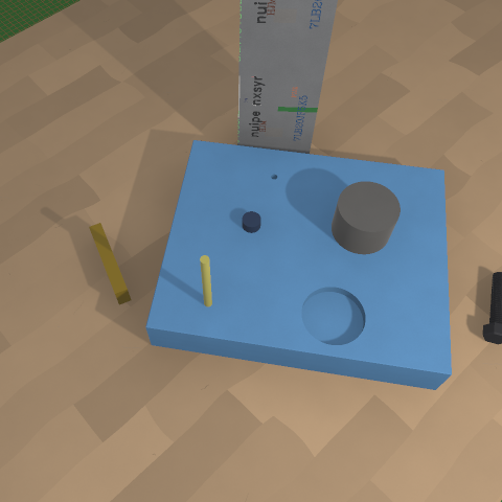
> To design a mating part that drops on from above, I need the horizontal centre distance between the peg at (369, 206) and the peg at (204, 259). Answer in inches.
4.8 inches.
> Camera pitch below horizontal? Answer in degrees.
59°.
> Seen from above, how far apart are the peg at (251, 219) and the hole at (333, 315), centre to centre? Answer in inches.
3.4 inches.
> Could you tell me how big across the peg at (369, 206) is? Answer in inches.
1.6 inches.
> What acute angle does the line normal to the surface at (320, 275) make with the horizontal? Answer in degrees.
90°.
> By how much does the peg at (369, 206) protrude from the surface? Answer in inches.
1.1 inches.
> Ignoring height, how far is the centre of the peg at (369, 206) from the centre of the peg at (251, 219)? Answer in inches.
3.0 inches.
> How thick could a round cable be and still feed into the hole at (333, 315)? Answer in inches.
1.6 inches.
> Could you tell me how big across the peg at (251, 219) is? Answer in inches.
0.5 inches.
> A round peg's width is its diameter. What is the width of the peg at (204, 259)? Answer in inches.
0.2 inches.
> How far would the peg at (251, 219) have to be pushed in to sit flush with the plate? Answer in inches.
0.3 inches.
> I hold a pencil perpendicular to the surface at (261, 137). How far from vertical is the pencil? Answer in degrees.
90°.
